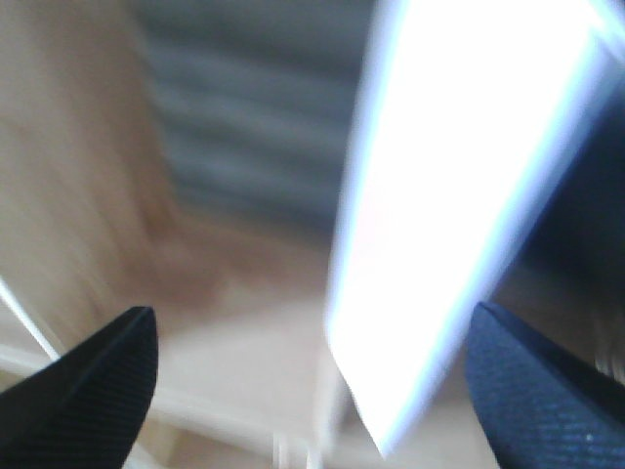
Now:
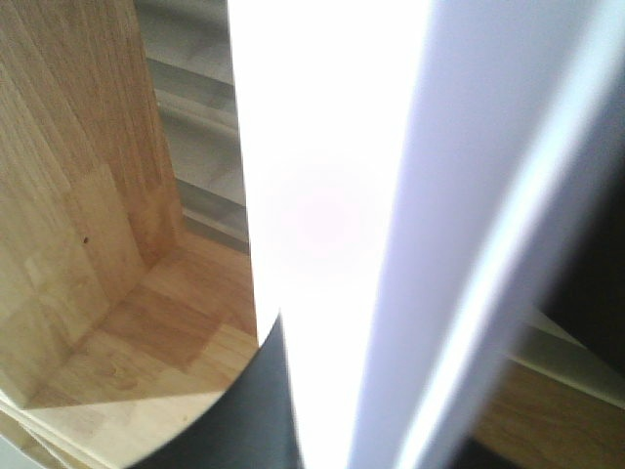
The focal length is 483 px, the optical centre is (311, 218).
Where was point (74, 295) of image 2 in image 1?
[102, 264]
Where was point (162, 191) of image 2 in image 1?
[156, 173]
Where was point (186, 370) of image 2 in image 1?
[200, 315]
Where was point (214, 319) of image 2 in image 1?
[214, 274]
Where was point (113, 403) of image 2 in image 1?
hidden
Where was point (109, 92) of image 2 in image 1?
[120, 91]
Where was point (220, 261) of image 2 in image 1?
[208, 228]
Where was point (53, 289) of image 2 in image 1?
[88, 259]
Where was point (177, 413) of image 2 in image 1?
[201, 347]
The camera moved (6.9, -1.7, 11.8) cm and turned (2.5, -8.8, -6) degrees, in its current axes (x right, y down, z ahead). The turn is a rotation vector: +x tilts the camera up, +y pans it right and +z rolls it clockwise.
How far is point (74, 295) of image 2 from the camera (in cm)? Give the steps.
In image 1: (102, 264)
Lens distortion: small
Corrected for the turn = (102, 264) rotated by (-2.5, 8.8, 6) degrees = (180, 265)
Disparity in x = 180 - 74 = 106 px
Pixels from centre = 180 - 311 = -131 px
Depth = (focal length * move right - pixels from centre * move ahead) / disparity = (483 * 6.9 - (-131) * 11.8) / 106 = (3332.7 - (-1545.8)) / 106 = 4878.5 / 106 = 46.0 cm
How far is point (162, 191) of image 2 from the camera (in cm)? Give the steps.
In image 1: (156, 173)
Lens distortion: small
Corrected for the turn = (156, 173) rotated by (-2.5, 8.8, 6) degrees = (239, 184)
Disparity in x = 239 - 162 = 77 px
Pixels from centre = 239 - 311 = -72 px
Depth = (focal length * move right - pixels from centre * move ahead) / disparity = (483 * 6.9 - (-72) * 11.8) / 77 = (3332.7 - (-849.6)) / 77 = 4182.3 / 77 = 54.3 cm
